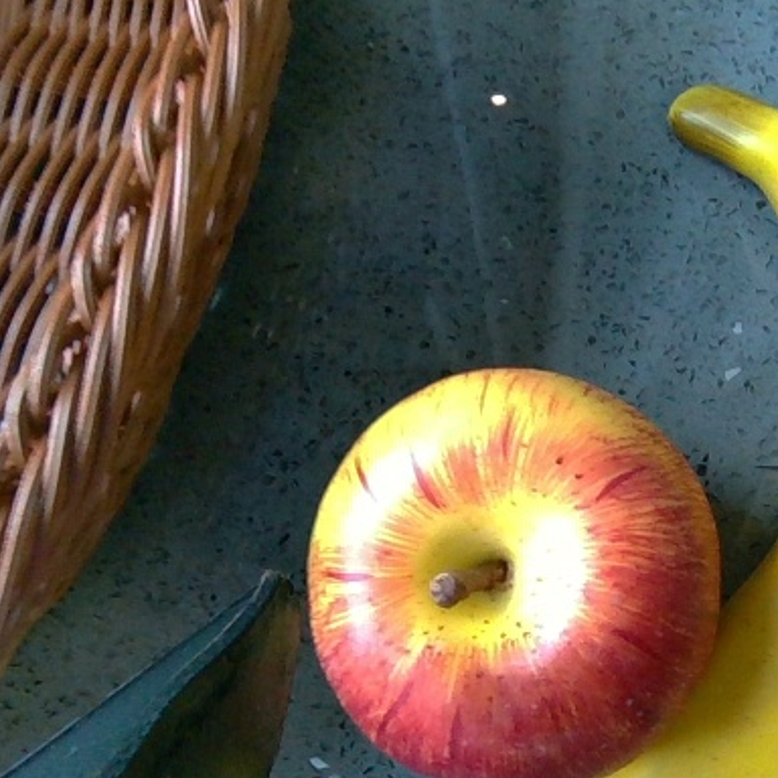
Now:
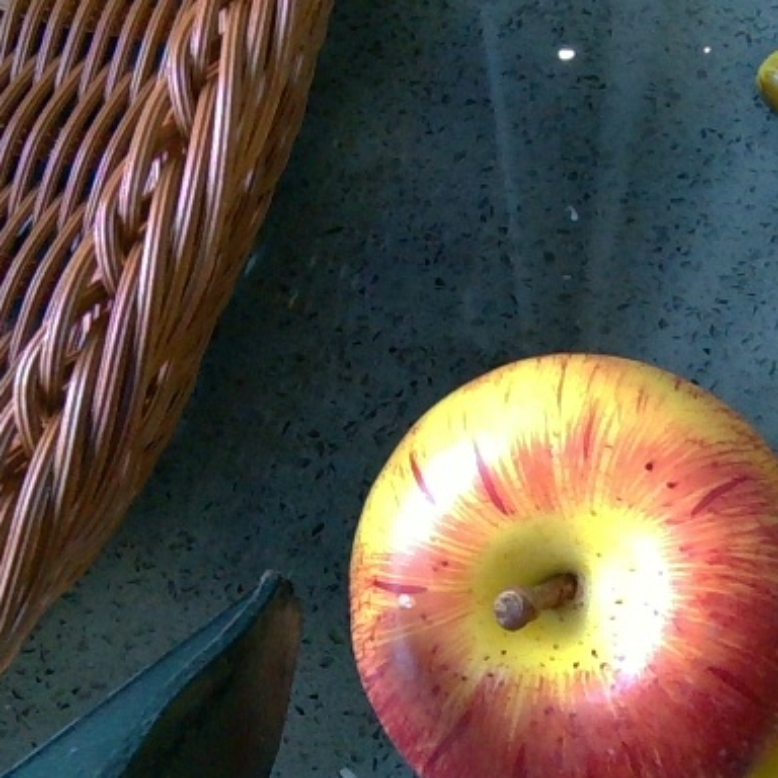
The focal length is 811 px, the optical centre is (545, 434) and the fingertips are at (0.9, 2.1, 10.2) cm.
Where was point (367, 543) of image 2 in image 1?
[321, 540]
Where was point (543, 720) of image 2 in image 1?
[476, 683]
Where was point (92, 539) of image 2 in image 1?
[75, 556]
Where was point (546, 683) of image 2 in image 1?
[477, 652]
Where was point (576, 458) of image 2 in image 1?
[496, 457]
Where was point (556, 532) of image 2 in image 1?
[483, 521]
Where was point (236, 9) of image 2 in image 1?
[191, 81]
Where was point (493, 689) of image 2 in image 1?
[432, 659]
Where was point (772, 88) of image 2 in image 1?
[681, 125]
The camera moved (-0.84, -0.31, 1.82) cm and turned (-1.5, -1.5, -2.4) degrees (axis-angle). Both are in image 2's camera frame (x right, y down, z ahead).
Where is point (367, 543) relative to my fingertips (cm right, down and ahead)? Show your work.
In image 1: (321, 540)
Lens distortion: small
With the camera's turn undone = (321, 540) rotated by (1.5, 1.5, 2.4) degrees = (341, 509)
Disparity in y = 509 - 543 = -34 px
Pixels from centre = 509 - 434 = 75 px
Depth = (focal length · move down - pixels from centre · move ahead) / disparity = (811 · (-0.31) - 75 · 1.82) / (-34) = (-251.41 - 136.5) / (-34) = -387.91 / (-34) = 11.4 cm
Right of the camera = (x - centre x) · depth / focal length = (367 - 545) · 11.4 / 811 = -2.5 cm
Down from the camera = (y - centre y) · depth / focal length = (543 - 434) · 11.4 / 811 = 1.5 cm
Offset = (right, down, depth) - fingertips = (-2.5, 1.5, 11.4) - (0.9, 2.1, 10.2) = (-3.4, -0.6, 1.2) cm
Is that point where the fingertips would close? maybe
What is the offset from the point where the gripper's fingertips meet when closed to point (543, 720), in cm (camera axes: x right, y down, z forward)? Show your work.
In image 1: (476, 683)
Lens distortion: small
With the camera's turn undone = (476, 683) rotated by (1.5, 1.5, 2.4) degrees = (488, 657)
Disparity in y = 657 - 720 = -63 px
Pixels from centre = 657 - 434 = 223 px
Depth = (focal length · move down - pixels from centre · move ahead) / disparity = (811 · (-0.31) - 223 · 1.82) / (-63) = (-251.41 - 405.86) / (-63) = -657.27 / (-63) = 10.4 cm
Right of the camera = (x - centre x) · depth / focal length = (543 - 545) · 10.4 / 811 = 0.0 cm
Down from the camera = (y - centre y) · depth / focal length = (720 - 434) · 10.4 / 811 = 3.7 cm
Offset = (right, down, depth) - fingertips = (0.0, 3.7, 10.4) - (0.9, 2.1, 10.2) = (-0.9, 1.6, 0.2) cm
Is that point where the fingertips would close? maybe
